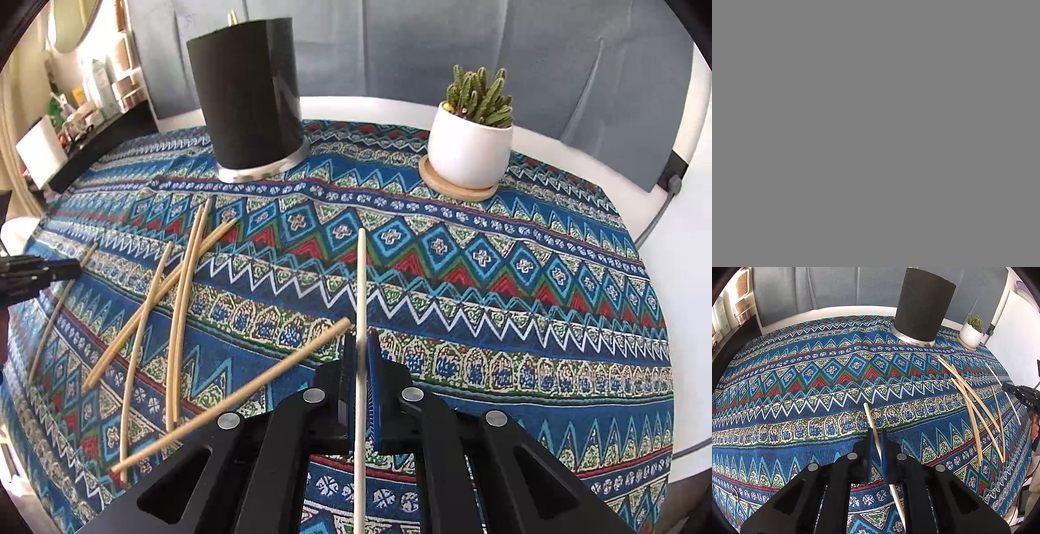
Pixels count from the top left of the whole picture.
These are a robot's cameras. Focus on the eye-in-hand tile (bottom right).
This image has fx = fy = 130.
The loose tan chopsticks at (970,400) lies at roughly 6.7 inches from the camera.
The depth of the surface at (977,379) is 8.6 inches.
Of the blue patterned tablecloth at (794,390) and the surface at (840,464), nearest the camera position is the surface at (840,464).
